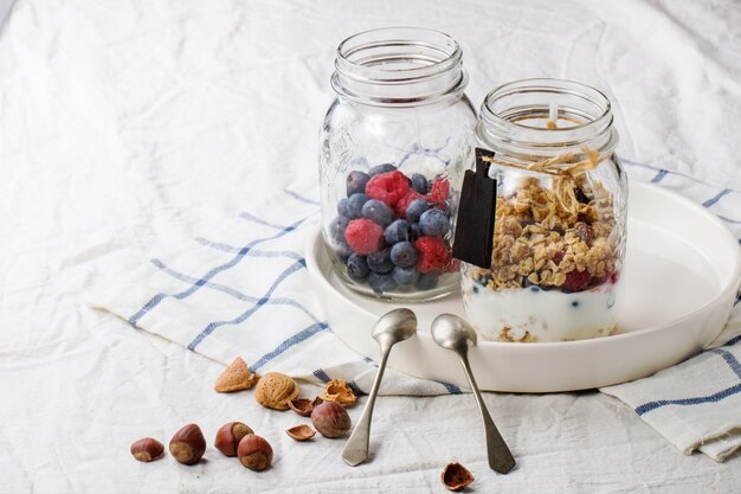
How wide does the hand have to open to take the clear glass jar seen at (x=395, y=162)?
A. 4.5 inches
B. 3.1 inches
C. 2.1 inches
B
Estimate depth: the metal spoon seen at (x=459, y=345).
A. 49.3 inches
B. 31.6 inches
B
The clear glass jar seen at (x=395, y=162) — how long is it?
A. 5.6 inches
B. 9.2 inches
A
